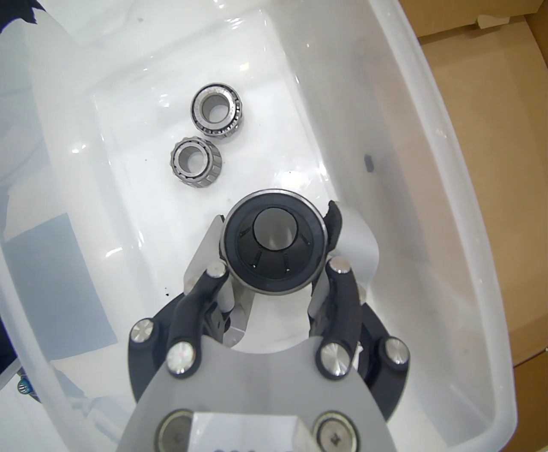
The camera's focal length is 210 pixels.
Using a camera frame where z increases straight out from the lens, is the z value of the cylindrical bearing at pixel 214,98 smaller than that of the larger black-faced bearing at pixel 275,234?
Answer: no
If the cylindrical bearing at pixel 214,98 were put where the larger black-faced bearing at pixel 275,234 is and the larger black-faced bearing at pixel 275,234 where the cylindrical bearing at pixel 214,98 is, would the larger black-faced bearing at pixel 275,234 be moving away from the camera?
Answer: yes
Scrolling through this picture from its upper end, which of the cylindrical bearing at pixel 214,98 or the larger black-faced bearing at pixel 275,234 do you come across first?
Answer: the cylindrical bearing
